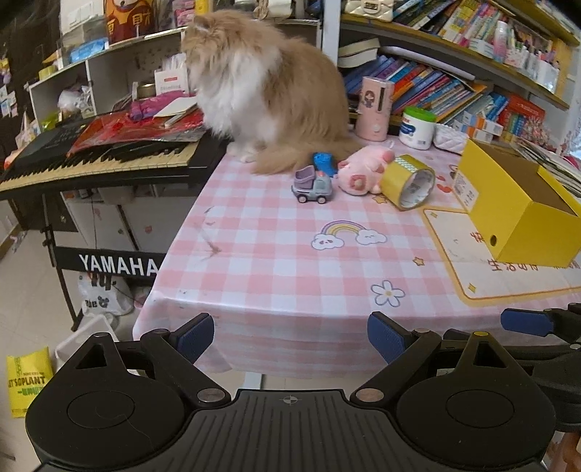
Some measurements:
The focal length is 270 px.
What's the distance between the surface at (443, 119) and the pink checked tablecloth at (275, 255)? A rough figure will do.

31 inches

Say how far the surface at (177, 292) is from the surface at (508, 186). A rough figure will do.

19 inches

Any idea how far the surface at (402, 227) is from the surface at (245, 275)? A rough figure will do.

9 inches

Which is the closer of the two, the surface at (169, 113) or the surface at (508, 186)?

the surface at (508, 186)

